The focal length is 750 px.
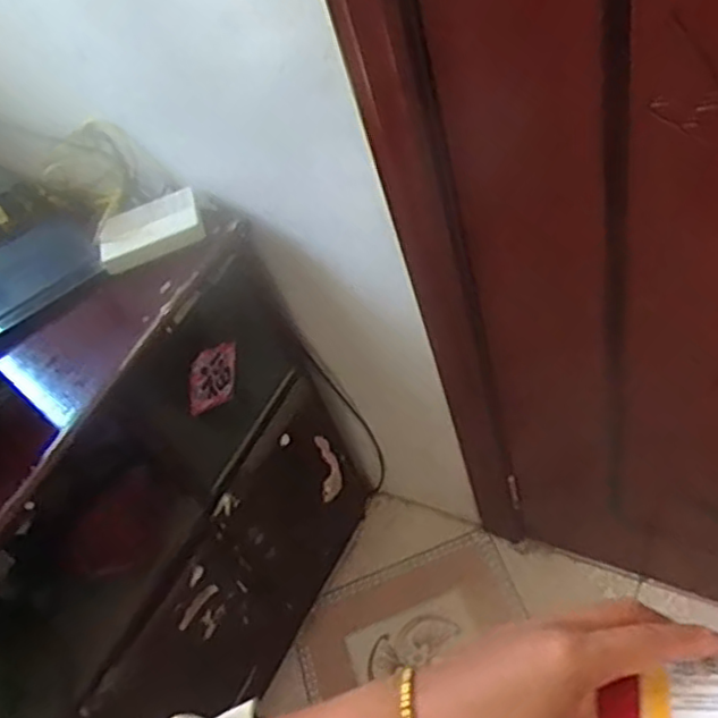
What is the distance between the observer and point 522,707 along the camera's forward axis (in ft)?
1.131

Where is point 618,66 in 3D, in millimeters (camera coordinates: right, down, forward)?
(215, -242, 617)

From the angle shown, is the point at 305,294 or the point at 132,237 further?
the point at 305,294

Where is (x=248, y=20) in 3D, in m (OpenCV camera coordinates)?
(-0.159, -0.489, 1.081)

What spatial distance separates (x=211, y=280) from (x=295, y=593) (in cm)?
63.9

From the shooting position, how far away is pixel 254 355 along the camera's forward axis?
1153 mm

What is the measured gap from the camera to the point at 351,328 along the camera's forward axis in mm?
1224

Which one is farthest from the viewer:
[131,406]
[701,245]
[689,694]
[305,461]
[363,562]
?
[363,562]

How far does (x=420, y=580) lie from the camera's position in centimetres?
149.1

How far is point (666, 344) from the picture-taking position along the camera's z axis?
89.2 cm

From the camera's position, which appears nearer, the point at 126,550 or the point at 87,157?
the point at 87,157

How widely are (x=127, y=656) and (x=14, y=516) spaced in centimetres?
31.7

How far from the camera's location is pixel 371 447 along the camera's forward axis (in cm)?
143.5

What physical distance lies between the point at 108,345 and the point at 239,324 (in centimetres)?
24.3

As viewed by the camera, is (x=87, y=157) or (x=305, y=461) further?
(x=305, y=461)

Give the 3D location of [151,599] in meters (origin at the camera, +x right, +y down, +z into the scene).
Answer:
(-0.280, 0.325, 1.026)

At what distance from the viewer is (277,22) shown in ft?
3.726

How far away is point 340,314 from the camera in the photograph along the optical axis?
1198mm

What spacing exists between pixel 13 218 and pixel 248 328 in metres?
0.361

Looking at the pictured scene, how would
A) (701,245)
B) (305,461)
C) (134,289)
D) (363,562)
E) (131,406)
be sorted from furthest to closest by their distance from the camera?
(363,562), (305,461), (131,406), (134,289), (701,245)

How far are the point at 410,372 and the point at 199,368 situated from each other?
1.485 ft

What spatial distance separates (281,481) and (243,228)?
0.421 metres

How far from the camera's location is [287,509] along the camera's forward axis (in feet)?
4.004
